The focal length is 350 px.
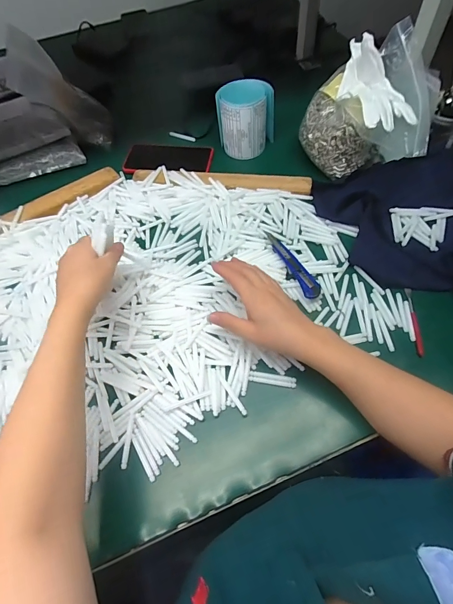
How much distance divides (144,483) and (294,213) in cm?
44.3

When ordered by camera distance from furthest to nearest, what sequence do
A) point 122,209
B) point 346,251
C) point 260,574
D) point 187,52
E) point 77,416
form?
point 187,52 → point 122,209 → point 346,251 → point 77,416 → point 260,574

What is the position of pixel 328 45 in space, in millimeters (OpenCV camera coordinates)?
(250, -625, 842)

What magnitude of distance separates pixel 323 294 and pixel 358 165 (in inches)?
9.85

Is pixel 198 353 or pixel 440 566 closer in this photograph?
pixel 440 566

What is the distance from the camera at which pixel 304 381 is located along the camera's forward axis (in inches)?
17.00

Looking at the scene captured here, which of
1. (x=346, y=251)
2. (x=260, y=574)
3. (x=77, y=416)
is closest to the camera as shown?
(x=260, y=574)

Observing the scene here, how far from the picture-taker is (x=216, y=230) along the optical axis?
560 millimetres

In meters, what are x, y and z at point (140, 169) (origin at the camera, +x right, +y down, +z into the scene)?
(-0.158, -0.245, 0.635)

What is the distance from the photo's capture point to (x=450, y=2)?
1.553 feet

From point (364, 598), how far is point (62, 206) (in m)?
0.63

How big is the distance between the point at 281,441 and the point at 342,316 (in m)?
0.18

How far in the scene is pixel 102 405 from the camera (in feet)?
1.40

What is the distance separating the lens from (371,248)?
0.52 metres

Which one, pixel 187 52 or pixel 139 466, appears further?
pixel 187 52

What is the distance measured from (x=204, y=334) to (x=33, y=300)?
262mm

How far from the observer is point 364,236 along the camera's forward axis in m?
0.52

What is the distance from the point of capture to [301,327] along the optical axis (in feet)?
1.27

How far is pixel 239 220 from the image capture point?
22.23 inches

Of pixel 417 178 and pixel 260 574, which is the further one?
pixel 417 178

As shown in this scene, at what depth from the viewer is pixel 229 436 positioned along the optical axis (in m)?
0.41

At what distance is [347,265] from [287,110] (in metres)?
0.38

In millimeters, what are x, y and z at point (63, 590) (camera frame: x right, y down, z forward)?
(-111, 197, 235)
